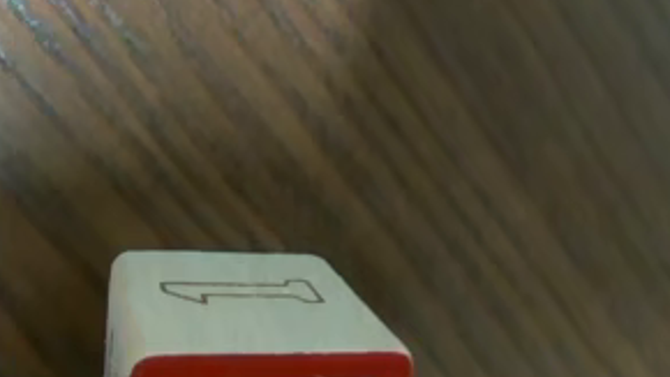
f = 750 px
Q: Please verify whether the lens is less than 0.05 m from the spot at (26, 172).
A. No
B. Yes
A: A
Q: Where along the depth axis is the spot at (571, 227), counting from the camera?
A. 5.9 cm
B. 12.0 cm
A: B
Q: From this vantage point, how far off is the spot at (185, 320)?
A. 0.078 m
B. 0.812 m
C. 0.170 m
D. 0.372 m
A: A
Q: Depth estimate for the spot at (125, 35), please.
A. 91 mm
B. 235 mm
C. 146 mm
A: A
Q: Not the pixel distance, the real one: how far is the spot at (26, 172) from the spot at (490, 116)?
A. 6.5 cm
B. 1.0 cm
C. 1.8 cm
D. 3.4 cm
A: A
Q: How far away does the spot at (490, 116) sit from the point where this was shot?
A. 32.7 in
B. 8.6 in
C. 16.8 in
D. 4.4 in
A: D
